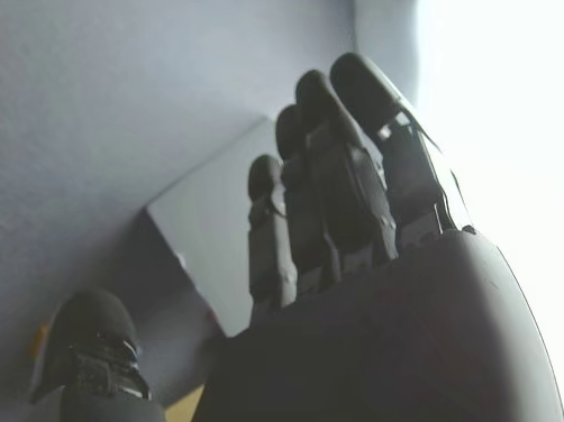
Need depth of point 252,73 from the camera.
approximately 0.316 metres
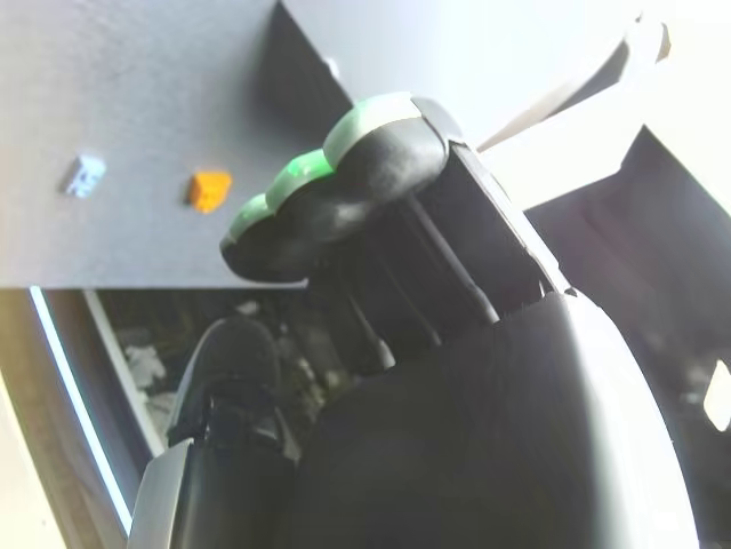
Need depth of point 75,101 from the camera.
approximately 0.230 metres
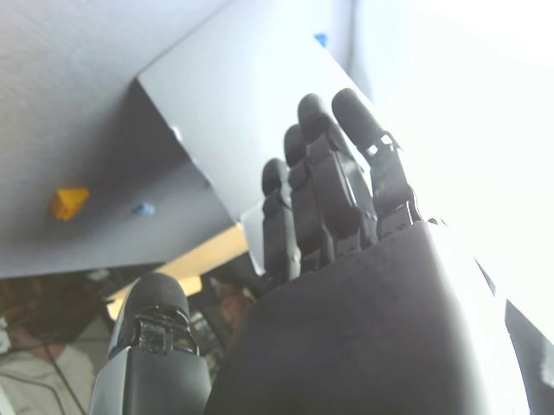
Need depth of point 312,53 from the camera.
approximately 0.228 metres
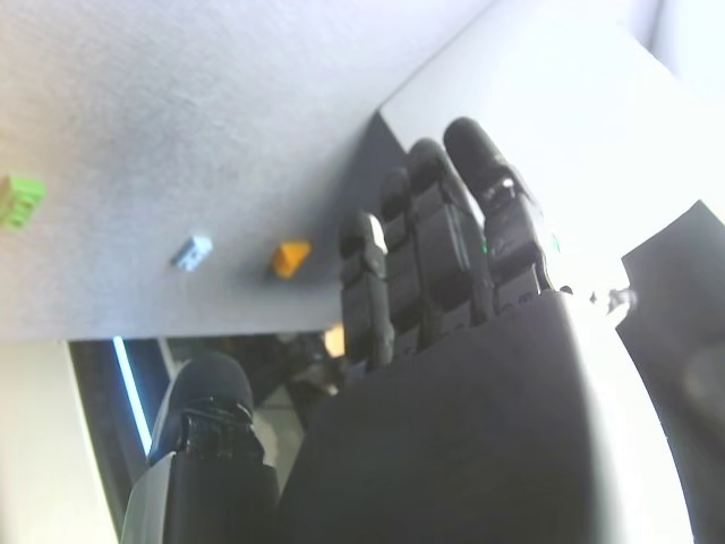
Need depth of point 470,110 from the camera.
approximately 0.243 metres
